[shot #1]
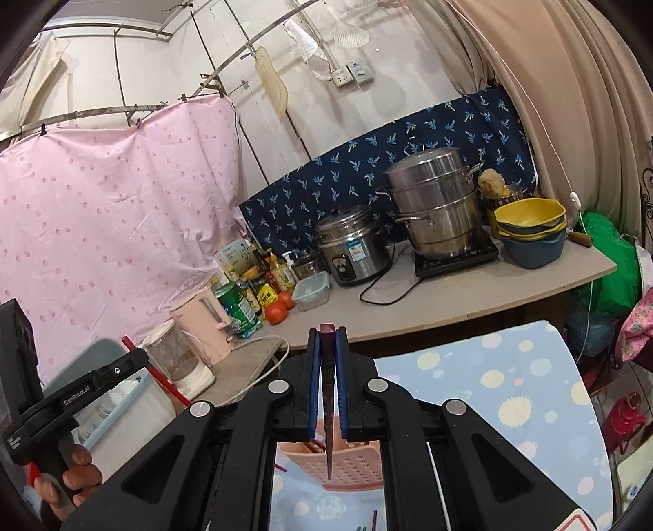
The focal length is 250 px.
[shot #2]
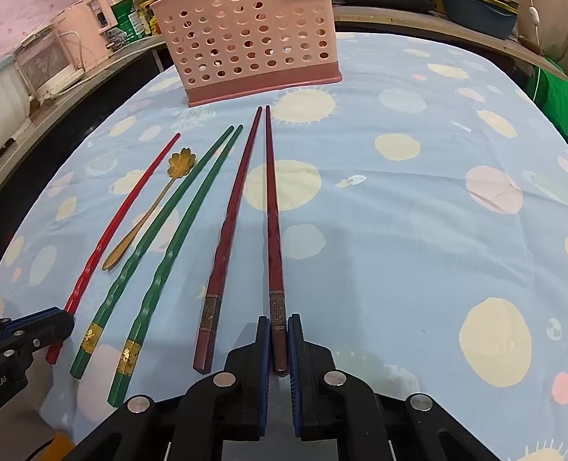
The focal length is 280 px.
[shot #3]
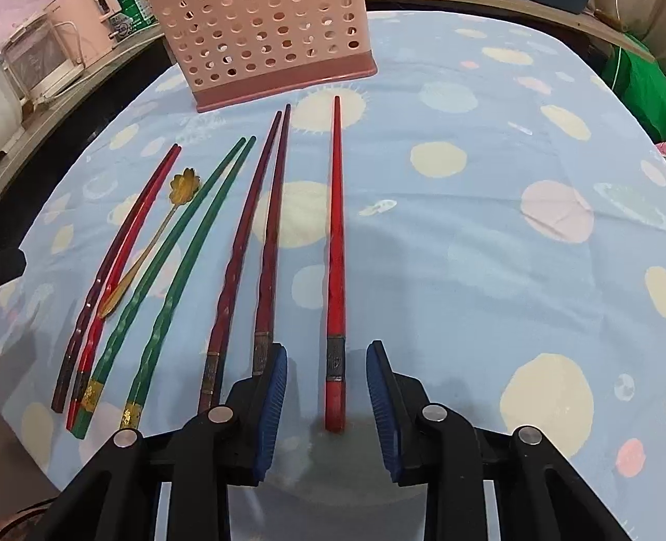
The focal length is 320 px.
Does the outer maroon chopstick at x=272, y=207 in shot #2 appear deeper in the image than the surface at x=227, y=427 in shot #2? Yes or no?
Yes.
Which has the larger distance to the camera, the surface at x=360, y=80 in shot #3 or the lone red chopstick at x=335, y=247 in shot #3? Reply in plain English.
It's the surface at x=360, y=80 in shot #3.
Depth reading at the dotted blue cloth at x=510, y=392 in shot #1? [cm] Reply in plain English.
Roughly 32.5 cm from the viewpoint.
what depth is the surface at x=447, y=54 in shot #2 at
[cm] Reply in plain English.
Maybe 34.8 cm.
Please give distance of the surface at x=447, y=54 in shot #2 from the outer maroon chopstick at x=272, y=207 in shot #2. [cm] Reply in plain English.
They're about 45.2 cm apart.
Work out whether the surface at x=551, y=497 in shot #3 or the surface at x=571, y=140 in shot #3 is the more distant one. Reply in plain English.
The surface at x=571, y=140 in shot #3.
